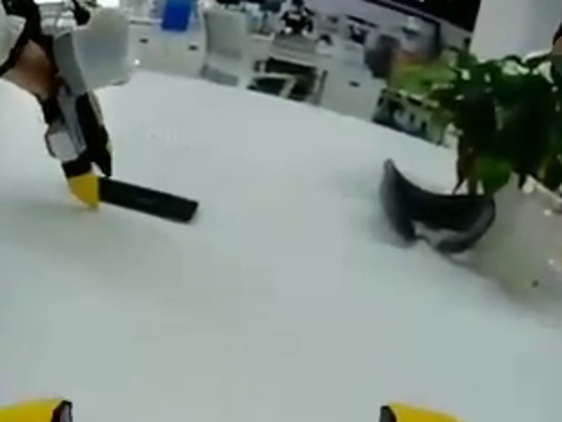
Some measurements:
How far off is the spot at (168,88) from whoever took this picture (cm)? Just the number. 93.5
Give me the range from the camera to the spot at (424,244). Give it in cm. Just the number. 50.2
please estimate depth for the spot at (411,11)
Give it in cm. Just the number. 451.8
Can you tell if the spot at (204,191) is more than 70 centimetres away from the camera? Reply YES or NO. NO
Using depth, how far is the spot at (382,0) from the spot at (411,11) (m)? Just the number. 0.419
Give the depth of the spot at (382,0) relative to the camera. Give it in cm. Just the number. 455.8
